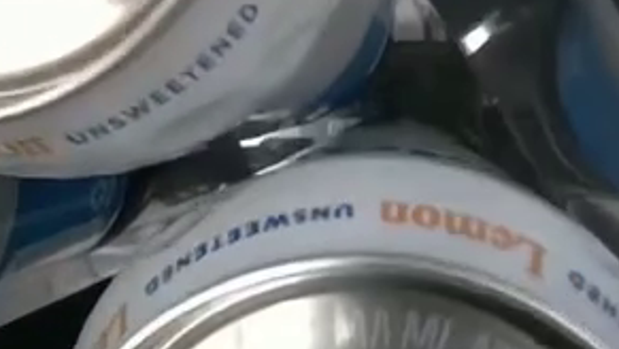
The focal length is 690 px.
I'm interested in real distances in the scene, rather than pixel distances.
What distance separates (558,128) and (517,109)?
0.011 metres

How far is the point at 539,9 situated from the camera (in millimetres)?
163

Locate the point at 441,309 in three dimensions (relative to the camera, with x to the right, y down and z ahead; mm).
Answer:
(12, 13, 64)

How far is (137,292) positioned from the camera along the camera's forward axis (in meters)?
0.069

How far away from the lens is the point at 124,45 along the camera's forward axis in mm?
61

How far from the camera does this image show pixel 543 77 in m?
0.164

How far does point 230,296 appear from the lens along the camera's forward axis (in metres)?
0.064

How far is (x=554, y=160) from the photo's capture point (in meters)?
0.165

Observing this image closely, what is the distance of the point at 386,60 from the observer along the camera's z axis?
16.6 cm

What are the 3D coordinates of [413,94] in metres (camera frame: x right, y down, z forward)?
(0.025, -0.019, 0.167)

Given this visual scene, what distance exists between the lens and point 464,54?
166 mm

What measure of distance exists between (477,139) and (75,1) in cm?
12.2

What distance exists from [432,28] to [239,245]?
0.113 metres

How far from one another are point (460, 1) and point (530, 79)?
0.025 metres

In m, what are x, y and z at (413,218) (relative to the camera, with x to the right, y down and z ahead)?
(0.010, 0.004, 0.067)

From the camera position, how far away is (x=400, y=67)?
0.166 metres
